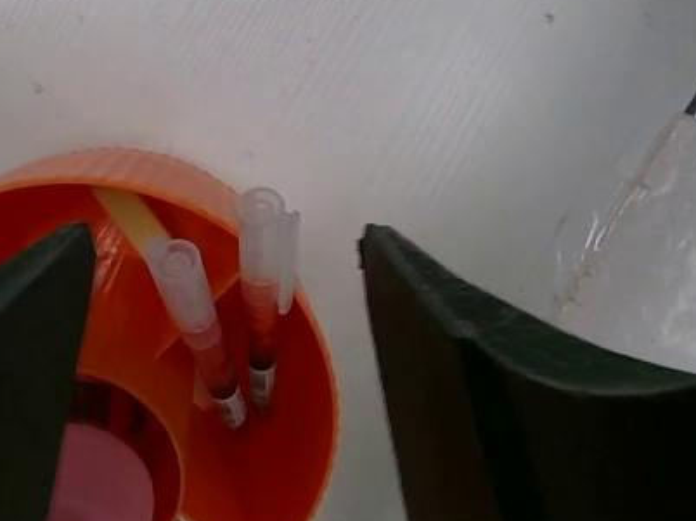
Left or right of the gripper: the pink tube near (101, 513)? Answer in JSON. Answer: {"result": "left"}
